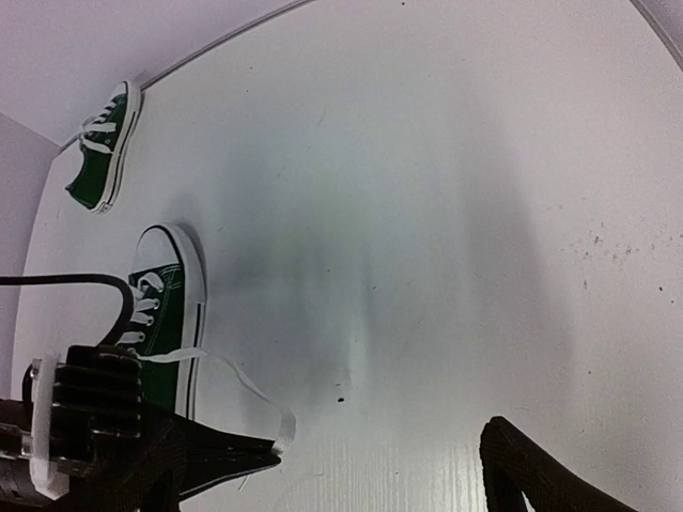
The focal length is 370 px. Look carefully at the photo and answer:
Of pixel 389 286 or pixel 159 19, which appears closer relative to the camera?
pixel 389 286

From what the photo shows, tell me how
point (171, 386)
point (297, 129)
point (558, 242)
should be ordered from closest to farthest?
point (558, 242)
point (171, 386)
point (297, 129)

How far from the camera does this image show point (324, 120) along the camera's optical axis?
0.346 meters

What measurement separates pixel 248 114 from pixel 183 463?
0.385 m

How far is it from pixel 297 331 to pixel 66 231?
523mm

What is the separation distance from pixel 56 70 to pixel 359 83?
25.22 inches

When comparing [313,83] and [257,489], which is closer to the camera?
[257,489]

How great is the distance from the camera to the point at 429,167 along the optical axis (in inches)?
11.32

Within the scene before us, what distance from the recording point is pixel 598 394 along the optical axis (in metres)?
0.190

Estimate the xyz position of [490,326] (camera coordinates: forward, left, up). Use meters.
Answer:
(0.235, -0.101, -0.048)

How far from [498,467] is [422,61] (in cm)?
34.7

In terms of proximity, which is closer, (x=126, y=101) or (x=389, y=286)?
(x=389, y=286)

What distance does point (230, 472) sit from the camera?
14.9 centimetres

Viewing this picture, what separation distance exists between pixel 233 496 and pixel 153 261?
0.235 meters

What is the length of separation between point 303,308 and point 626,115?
319 mm

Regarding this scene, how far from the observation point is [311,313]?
29.2 centimetres

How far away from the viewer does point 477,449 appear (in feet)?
0.699

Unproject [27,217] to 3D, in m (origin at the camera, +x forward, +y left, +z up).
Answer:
(0.638, 0.731, 0.090)

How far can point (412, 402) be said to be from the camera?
241mm

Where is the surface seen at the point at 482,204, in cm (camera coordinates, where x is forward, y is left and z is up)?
(26.1, -10.6, 3.8)

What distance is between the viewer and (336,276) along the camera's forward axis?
0.962ft

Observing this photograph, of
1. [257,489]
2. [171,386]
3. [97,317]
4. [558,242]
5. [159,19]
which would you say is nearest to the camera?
[558,242]

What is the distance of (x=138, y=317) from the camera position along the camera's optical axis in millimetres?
306
